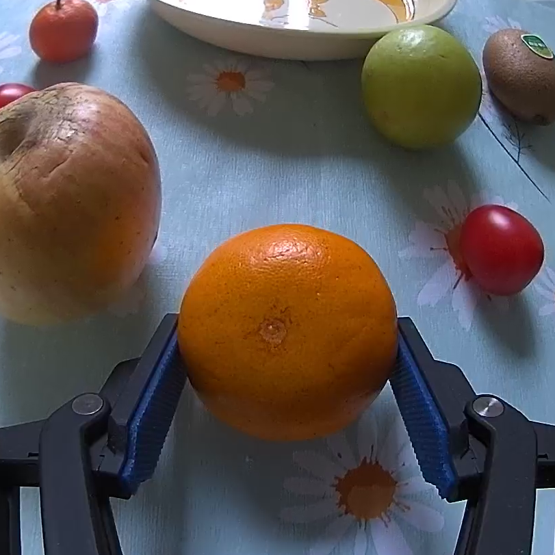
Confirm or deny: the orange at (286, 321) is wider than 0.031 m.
Yes.
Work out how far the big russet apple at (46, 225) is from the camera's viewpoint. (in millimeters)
I'd say 84 mm.
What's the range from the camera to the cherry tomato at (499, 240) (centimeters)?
13.6 cm, roughly.
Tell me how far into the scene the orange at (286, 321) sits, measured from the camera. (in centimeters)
Around 8.9 cm.
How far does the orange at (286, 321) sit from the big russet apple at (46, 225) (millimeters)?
Close to 58 mm.
